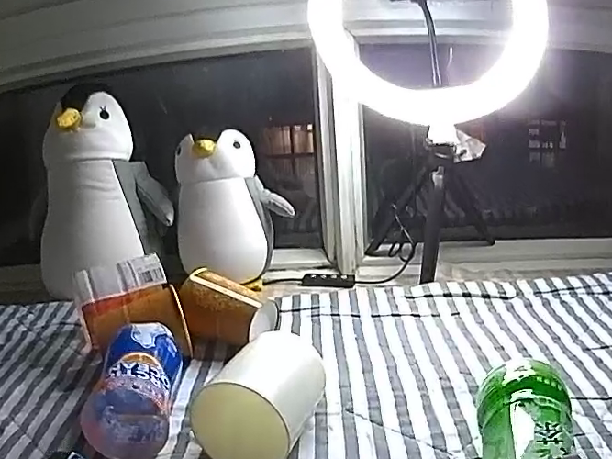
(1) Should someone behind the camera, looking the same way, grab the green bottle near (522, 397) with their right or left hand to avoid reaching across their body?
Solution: right
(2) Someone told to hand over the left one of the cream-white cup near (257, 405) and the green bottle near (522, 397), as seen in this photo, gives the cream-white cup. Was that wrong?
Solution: no
